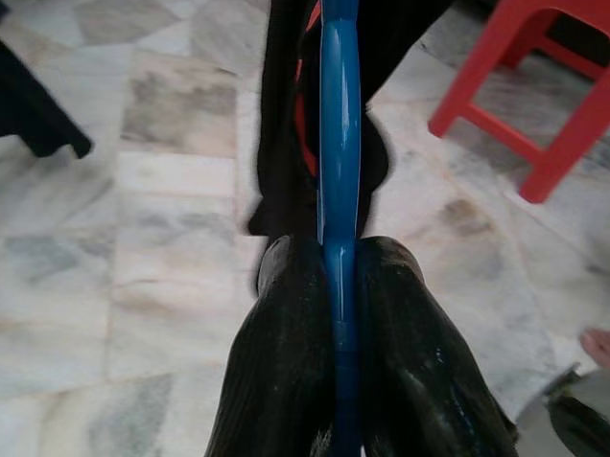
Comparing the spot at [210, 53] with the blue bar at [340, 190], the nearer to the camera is the blue bar at [340, 190].
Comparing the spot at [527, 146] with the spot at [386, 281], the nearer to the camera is the spot at [386, 281].
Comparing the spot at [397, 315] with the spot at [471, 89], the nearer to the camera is the spot at [397, 315].
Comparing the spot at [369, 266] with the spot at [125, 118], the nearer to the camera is the spot at [369, 266].
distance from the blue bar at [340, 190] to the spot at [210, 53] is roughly 45.7 inches
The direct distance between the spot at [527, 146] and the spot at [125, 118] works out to 38.7 inches.
